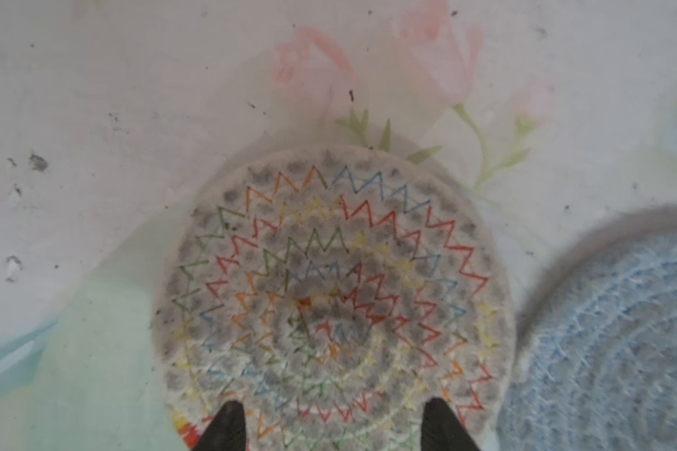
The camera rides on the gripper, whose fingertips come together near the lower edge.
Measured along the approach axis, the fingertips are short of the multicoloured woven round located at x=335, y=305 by 0.029 meters.
